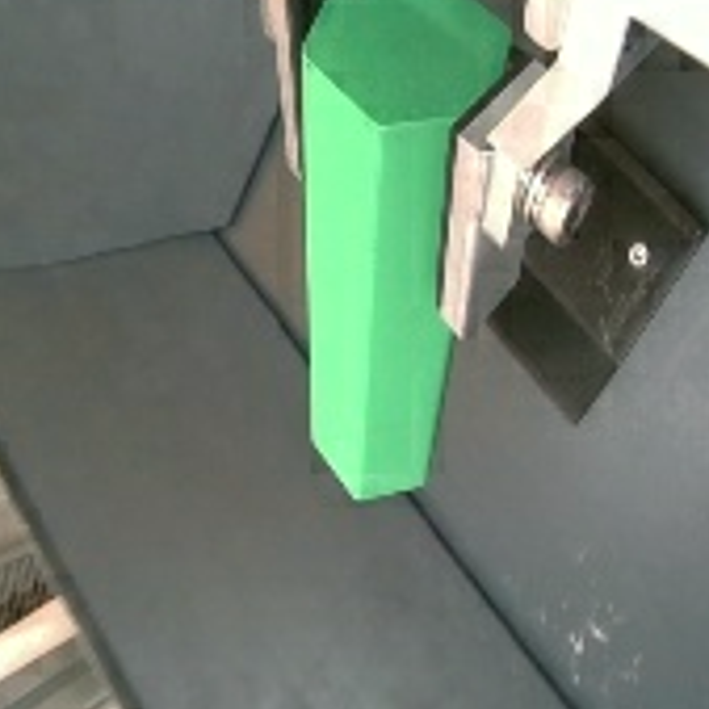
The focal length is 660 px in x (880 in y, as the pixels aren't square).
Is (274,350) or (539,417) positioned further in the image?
(274,350)

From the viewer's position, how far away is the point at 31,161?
0.50 m

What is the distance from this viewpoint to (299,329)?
50.9 cm

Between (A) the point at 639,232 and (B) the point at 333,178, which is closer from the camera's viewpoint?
(B) the point at 333,178

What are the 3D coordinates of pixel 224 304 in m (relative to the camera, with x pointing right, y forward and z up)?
(-0.103, 0.520, 0.030)

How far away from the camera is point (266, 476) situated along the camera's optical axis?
471 mm

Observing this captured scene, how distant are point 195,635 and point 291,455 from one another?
4.39 inches

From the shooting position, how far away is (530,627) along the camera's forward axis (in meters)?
0.43

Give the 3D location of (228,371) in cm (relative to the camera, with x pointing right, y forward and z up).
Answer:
(-9.5, 50.0, -0.9)

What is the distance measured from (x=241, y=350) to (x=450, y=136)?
0.41 m

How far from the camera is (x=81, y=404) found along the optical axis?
0.49 meters

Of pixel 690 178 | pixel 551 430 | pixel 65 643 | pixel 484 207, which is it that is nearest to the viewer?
pixel 484 207

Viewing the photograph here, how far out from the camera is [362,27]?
0.412 ft

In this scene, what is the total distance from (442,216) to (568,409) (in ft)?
0.88

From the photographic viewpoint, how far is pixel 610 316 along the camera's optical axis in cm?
38.1

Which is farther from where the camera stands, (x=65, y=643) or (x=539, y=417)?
(x=65, y=643)

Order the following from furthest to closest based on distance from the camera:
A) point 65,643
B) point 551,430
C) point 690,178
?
point 65,643 > point 551,430 > point 690,178

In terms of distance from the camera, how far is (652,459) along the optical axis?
38.4cm

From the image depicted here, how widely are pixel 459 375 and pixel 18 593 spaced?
88.3 cm

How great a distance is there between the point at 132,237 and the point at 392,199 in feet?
1.49

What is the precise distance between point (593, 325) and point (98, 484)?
1.131 feet

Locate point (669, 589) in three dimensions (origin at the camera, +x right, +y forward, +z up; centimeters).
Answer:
(18.7, 38.6, -10.5)

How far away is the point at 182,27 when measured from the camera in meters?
0.46
